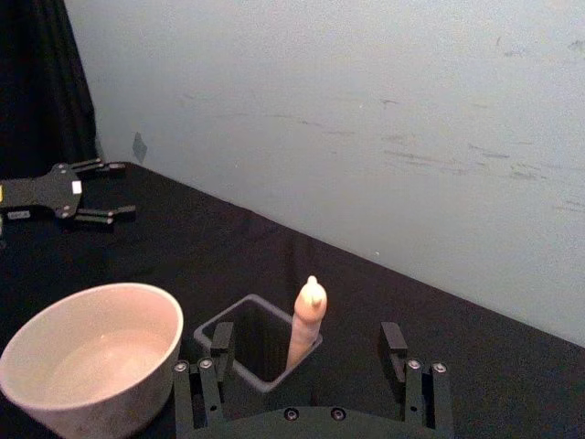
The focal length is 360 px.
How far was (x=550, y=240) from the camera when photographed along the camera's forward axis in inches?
14.33

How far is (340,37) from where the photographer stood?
1.421 ft

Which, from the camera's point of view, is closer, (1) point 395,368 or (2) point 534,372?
(1) point 395,368

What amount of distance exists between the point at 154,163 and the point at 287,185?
0.398 m

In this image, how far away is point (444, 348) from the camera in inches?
14.61

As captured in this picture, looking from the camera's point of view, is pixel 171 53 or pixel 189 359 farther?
pixel 171 53

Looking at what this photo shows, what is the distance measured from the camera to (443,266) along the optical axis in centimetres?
44.9

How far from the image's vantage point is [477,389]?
330 mm

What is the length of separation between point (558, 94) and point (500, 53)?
0.064 metres

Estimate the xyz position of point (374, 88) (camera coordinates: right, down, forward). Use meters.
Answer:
(0.100, -0.157, 0.428)

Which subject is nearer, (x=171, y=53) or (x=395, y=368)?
(x=395, y=368)

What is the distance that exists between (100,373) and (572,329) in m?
0.475

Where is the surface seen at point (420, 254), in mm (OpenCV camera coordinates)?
(168, 45, 465)

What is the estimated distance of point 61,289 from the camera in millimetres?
444

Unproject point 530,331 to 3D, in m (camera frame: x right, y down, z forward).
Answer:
(0.262, 0.122, 0.389)

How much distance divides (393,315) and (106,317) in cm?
30.3

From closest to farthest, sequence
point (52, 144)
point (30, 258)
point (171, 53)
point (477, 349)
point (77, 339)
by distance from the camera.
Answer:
point (77, 339), point (477, 349), point (30, 258), point (171, 53), point (52, 144)

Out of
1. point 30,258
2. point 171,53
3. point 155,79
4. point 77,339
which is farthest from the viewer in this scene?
point 155,79

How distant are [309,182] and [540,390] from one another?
14.36 inches

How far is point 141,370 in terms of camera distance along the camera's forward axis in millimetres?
324

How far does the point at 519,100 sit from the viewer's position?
33.9 cm

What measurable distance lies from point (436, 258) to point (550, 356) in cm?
15.0

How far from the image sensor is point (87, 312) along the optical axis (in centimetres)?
33.0
